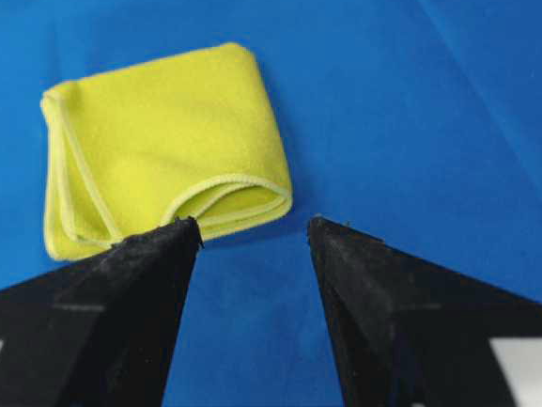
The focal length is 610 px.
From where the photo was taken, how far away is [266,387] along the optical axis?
306 millimetres

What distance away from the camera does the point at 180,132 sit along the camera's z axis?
383mm

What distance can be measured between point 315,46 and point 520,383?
1.307ft

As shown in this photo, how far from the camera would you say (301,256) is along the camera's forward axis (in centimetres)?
34.8

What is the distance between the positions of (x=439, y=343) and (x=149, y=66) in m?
0.377

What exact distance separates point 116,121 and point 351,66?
168mm

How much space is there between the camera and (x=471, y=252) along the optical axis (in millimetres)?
336

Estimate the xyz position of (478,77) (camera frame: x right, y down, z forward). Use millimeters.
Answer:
(140, -85, 413)

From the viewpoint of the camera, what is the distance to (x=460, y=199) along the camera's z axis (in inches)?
14.04

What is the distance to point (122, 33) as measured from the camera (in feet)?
1.599

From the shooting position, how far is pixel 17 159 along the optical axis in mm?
418

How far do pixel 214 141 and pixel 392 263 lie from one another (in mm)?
267

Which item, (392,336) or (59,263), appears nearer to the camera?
(392,336)

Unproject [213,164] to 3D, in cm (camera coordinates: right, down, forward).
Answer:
(-3.3, -2.2, 34.8)

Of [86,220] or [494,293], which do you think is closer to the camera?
[494,293]

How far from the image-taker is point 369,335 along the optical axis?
0.327ft

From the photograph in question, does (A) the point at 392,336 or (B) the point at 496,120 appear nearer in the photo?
(A) the point at 392,336

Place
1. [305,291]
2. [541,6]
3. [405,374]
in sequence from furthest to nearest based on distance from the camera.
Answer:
[541,6], [305,291], [405,374]

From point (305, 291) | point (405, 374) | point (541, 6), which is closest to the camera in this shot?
point (405, 374)

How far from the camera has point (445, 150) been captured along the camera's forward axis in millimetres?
379

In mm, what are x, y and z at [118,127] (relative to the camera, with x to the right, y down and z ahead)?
(-100, -50, 400)

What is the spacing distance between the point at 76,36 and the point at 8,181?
0.489 ft

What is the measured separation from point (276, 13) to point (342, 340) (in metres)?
0.397
